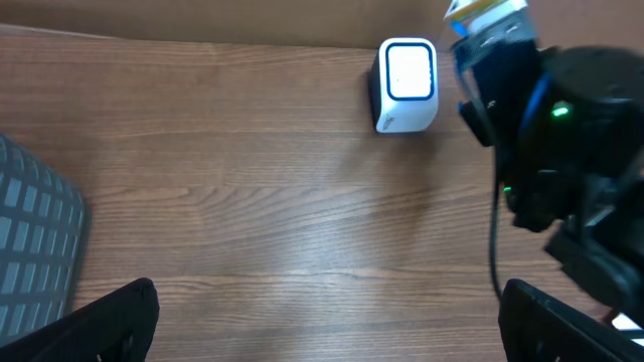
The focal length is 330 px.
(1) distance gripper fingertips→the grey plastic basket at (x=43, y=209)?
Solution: The fingertips are 36.7 centimeters from the grey plastic basket.
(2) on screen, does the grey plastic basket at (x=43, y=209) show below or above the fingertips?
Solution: The grey plastic basket at (x=43, y=209) appears above the fingertips in the picture.
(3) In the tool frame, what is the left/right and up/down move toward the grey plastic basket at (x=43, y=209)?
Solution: In the gripper's frame, pointing the fingers straight at the grey plastic basket at (x=43, y=209) calls for a shift of 28.4 centimeters left and 9.7 centimeters down.
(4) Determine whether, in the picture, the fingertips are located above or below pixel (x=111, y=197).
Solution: The fingertips appear below pixel (x=111, y=197) in the picture.
